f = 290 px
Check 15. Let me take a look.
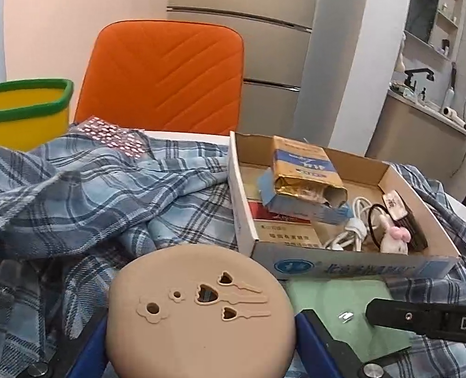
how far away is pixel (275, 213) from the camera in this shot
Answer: About 24.3 centimeters.
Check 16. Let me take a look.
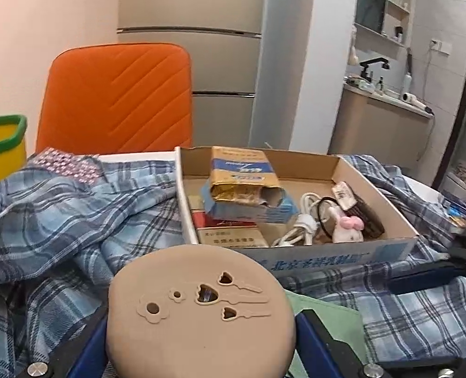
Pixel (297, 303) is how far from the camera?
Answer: About 19.2 centimeters.
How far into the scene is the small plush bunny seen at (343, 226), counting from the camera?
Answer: About 27.1 centimeters.
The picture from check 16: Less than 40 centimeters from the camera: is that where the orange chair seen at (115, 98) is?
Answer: No.
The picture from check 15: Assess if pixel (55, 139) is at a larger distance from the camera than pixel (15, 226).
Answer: Yes.
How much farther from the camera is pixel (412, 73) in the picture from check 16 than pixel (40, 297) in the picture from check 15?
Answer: 162.5 centimeters.
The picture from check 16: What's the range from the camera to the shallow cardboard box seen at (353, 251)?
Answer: About 23.4 centimeters.
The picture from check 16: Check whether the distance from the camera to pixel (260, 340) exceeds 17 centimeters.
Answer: No.
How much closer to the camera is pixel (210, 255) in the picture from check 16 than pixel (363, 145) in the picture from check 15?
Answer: 120.2 centimeters.
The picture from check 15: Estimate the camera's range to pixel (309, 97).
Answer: About 148.2 centimeters.
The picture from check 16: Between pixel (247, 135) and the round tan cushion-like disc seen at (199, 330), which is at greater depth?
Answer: Pixel (247, 135).
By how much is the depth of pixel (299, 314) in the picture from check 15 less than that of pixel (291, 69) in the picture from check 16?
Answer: 116.2 centimeters.
